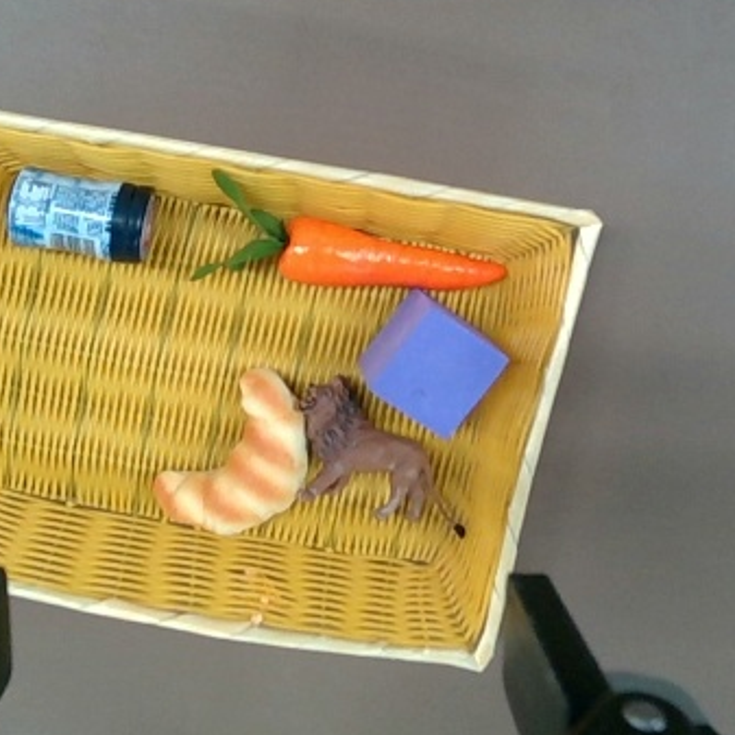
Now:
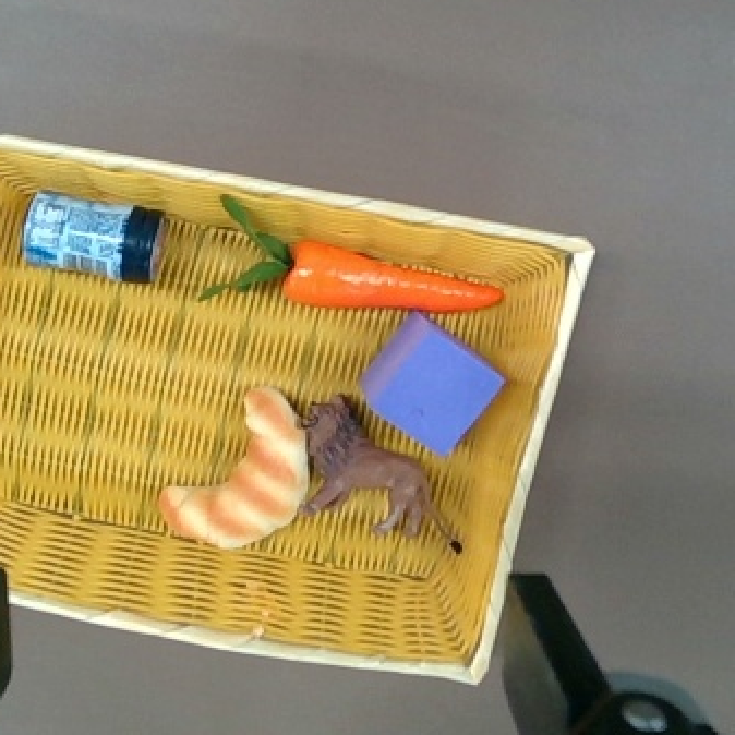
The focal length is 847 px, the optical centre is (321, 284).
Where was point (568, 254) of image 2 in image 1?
[574, 228]
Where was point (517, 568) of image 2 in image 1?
[522, 556]
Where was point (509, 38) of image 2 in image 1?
[511, 3]
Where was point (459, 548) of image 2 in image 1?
[462, 531]
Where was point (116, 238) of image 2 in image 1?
[105, 216]
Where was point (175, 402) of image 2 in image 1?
[169, 385]
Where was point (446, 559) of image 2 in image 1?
[449, 543]
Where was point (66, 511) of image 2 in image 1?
[59, 497]
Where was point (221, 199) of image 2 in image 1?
[213, 174]
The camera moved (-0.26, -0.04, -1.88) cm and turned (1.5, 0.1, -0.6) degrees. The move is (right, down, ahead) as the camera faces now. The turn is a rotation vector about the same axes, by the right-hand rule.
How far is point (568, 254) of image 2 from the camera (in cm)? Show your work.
Match in image 1: (574, 228)
Lens distortion: small
Without the rotation = (574, 228) rotated by (-1.5, -0.1, 0.6) degrees = (573, 253)
Shift in x = 573 - 568 = 5 px, too small to triangulate
Depth by eye: about 50.5 cm
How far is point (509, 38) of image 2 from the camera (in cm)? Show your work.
Match in image 1: (511, 3)
Lens distortion: small
Without the rotation = (511, 3) rotated by (-1.5, -0.1, 0.6) degrees = (511, 29)
Shift in y = 29 - 38 = -9 px, too small to triangulate
Depth by eye: about 54.7 cm
